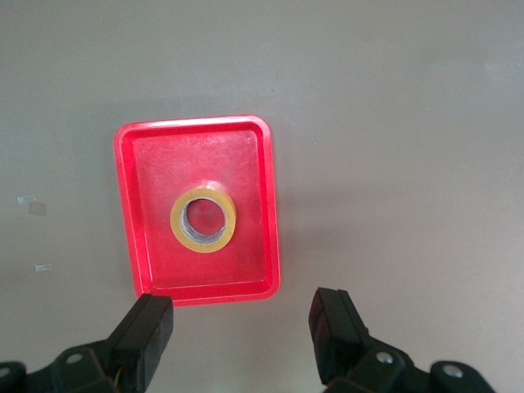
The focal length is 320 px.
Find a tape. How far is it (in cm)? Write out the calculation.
Pixel: (177, 219)
Edge pixels: (203, 185), (203, 252)
Size in pixels = 252 - 185 = 67 px
Real size ≈ 11.7 cm
Depth = focal length · real size / size in pixels = 320 · 11.7 / 67 = 55.9 cm
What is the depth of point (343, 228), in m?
0.598
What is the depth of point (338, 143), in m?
0.569
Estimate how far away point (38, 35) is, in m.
0.520
